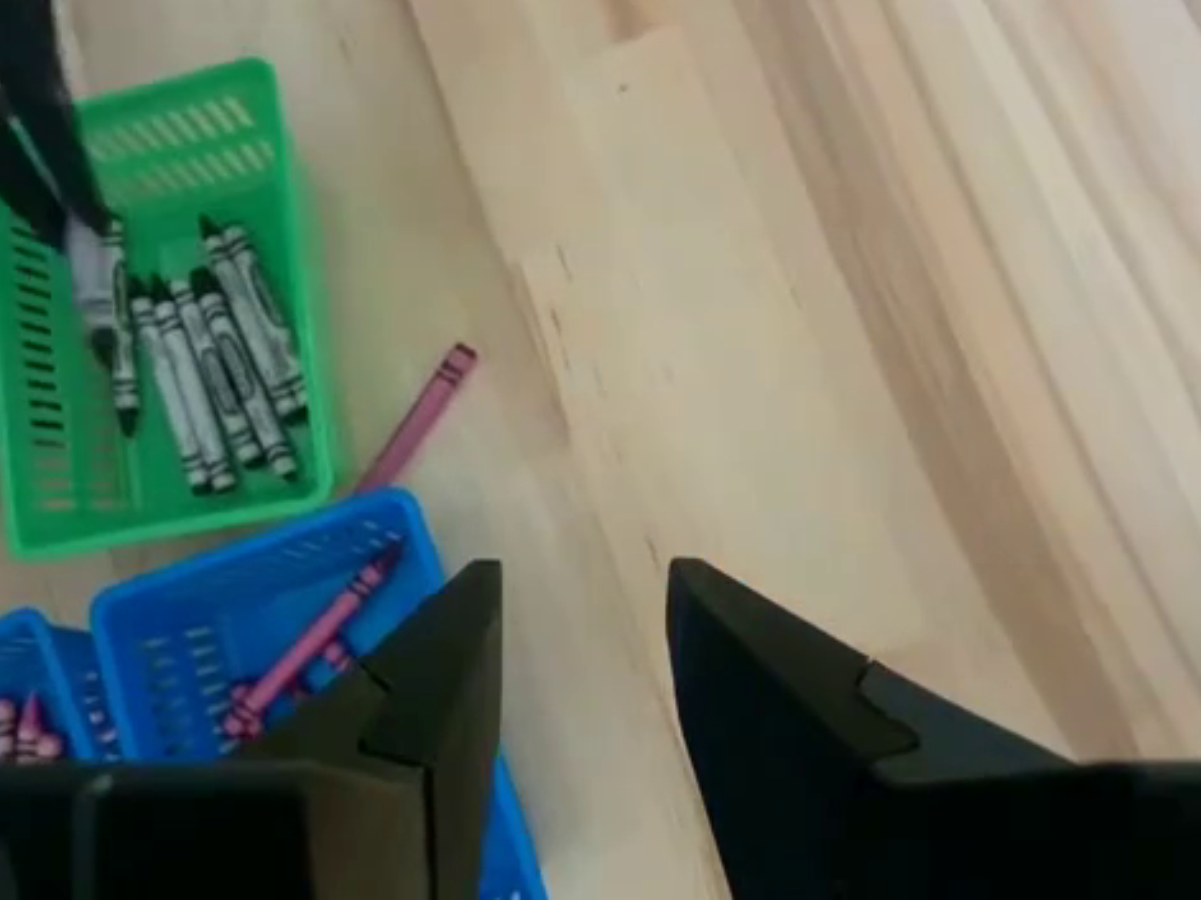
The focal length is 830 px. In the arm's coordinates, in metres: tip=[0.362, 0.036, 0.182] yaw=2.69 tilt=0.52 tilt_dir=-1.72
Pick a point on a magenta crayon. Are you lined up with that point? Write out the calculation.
Magenta crayon: at (460, 360)
Going straight down, the gripper lands at: (632, 570)
Gap right in the image ~ -0.061 m
Gap up in the image ~ 0.076 m
Image right, in the arm's axes = (cos(yaw), sin(yaw)) = (cos(2.69), sin(2.69)) = (-0.900, 0.436)
Image up, in the arm's axes = (-sin(yaw), cos(yaw)) = (-0.436, -0.900)
Move = gap right * image right + gap up * image up = -0.061 * (-0.900, 0.436) + 0.076 * (-0.436, -0.900) = (0.022, -0.095) m
Target = tip + move = (0.362, 0.036) + (0.022, -0.095) = (0.384, -0.059) m
Distance to move = sqrt(0.022**2 + (-0.095)**2) = 0.098 m
Lined up (within 0.02 m)? 0.098 >= 0.02, so no
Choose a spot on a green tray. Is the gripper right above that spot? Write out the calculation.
Green tray: at (189, 144)
Going straight down, the gripper lands at: (632, 570)
Gap right in the image ~ -0.155 m
Gap up in the image ~ 0.153 m
Image right, in the arm's axes = (cos(yaw), sin(yaw)) = (cos(2.69), sin(2.69)) = (-0.900, 0.436)
Image up, in the arm's axes = (-sin(yaw), cos(yaw)) = (-0.436, -0.900)
Move = gap right * image right + gap up * image up = -0.155 * (-0.900, 0.436) + 0.153 * (-0.436, -0.900) = (0.073, -0.205) m
Target = tip + move = (0.362, 0.036) + (0.073, -0.205) = (0.435, -0.169) m
Distance to move = sqrt(0.073**2 + (-0.205)**2) = 0.218 m
Lined up (within 0.02 m)? 0.218 >= 0.02, so no
